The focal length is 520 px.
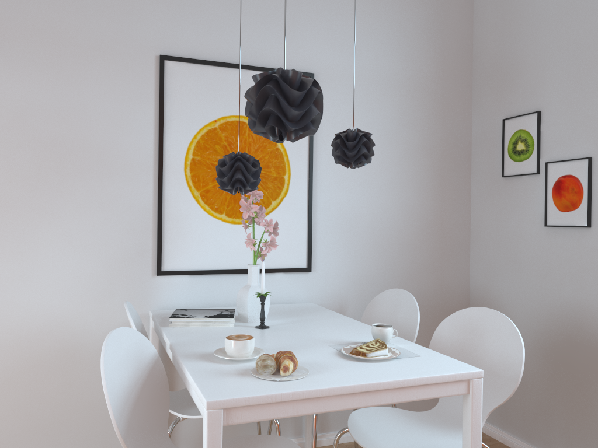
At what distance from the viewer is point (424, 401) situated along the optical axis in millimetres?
3008

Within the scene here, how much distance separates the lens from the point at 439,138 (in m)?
3.04

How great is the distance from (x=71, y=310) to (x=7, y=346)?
0.29m

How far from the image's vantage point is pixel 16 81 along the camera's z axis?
7.41ft

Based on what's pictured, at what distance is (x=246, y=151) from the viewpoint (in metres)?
2.61

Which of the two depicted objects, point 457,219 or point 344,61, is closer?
point 344,61

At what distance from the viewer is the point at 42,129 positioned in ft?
7.53

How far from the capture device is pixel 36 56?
2287mm

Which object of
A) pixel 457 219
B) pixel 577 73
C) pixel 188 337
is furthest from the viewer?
pixel 457 219

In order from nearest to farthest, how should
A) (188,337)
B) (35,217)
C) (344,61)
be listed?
(188,337) < (35,217) < (344,61)

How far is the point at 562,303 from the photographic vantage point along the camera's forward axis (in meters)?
2.51

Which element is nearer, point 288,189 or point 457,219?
point 288,189

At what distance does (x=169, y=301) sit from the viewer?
2495 millimetres

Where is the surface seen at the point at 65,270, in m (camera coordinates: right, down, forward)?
(-0.98, 0.24, 2.33)

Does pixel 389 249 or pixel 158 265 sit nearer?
pixel 158 265

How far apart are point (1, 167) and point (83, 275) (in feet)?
1.91

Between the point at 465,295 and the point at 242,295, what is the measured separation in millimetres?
1562

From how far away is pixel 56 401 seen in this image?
2.32m

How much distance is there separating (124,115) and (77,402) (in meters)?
1.33

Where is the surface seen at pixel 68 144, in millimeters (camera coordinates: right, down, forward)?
(-972, -331, 2335)

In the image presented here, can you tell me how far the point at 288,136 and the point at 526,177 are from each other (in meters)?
1.48

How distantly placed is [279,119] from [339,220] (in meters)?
1.04

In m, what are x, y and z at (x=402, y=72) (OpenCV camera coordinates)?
(0.67, -0.83, 2.94)
